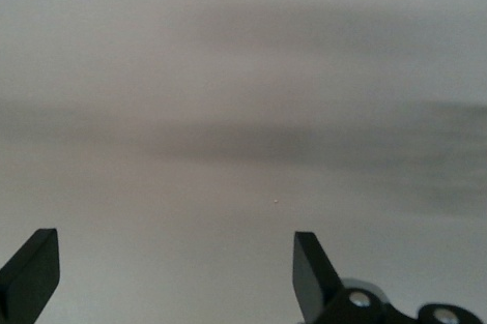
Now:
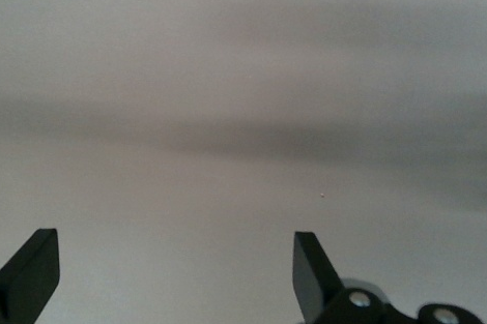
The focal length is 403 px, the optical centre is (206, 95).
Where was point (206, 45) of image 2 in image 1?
[158, 54]
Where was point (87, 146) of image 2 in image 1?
[39, 156]
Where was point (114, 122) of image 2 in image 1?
[66, 132]
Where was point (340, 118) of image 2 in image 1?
[291, 126]
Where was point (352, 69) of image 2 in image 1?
[301, 78]
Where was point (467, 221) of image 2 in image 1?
[414, 223]
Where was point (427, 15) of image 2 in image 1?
[371, 25]
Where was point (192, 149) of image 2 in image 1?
[146, 158]
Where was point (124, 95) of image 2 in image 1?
[76, 104]
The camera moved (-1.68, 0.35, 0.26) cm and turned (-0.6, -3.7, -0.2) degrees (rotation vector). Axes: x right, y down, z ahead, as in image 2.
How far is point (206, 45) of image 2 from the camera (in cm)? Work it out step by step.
In image 1: (158, 54)
Lens distortion: small
Without the rotation = (158, 54) rotated by (0.6, 3.7, 0.2) degrees = (184, 50)
Shift in x = 184 − 206 = -22 px
Pixels from centre = 184 − 206 = -22 px
Depth = (focal length × move right − pixels from centre × move ahead) / shift = (403 × (-1.68) − (-22) × 0.26) / (-22) = (-677.04 − (-5.72)) / (-22) = -671.32 / (-22) = 30.5 cm
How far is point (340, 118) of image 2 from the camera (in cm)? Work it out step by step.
In image 1: (291, 126)
Lens distortion: small
Without the rotation = (291, 126) rotated by (0.6, 3.7, 0.2) degrees = (318, 123)
Shift in x = 318 − 340 = -22 px
Pixels from centre = 318 − 206 = 112 px
Depth = (focal length × move right − pixels from centre × move ahead) / shift = (403 × (-1.68) − 112 × 0.26) / (-22) = (-677.04 − 29.12) / (-22) = -706.16 / (-22) = 32.1 cm
